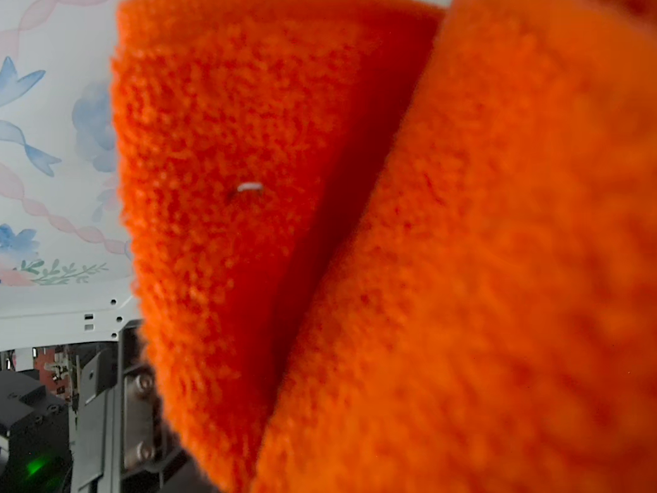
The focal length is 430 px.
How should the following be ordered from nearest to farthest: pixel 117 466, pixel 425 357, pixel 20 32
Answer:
pixel 425 357, pixel 117 466, pixel 20 32

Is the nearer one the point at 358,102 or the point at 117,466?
the point at 358,102

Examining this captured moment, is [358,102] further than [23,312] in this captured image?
No

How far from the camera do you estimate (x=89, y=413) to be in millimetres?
144

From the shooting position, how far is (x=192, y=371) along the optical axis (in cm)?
6.3

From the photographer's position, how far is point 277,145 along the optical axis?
6.2 centimetres

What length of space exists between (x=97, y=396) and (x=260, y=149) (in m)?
0.13

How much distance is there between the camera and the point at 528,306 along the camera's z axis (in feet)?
0.17

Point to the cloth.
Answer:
(554, 255)

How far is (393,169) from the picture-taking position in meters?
0.07

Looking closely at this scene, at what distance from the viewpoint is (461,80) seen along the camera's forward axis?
2.41 inches

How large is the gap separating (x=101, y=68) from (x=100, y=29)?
53mm

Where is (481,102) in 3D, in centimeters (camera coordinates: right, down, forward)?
(2.0, -1.9, 5.9)

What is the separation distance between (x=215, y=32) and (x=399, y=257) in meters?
0.04

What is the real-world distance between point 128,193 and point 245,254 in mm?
19

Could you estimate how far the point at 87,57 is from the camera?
57.8 centimetres

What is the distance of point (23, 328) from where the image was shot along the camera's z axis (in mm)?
376

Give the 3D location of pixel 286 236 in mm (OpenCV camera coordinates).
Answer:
(-7, -2, 65)
